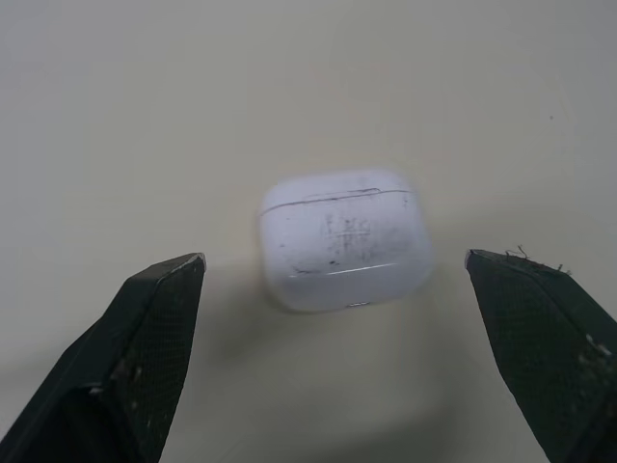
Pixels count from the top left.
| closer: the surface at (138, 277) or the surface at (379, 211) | the surface at (138, 277) |
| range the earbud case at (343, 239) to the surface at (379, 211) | 1.3 cm |
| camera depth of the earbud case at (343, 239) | 10.0 cm |
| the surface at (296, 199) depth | 10.6 cm |
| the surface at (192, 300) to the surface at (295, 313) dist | 3.4 cm |
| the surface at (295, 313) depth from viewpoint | 11.3 cm |
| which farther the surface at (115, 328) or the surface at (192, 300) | the surface at (192, 300) |
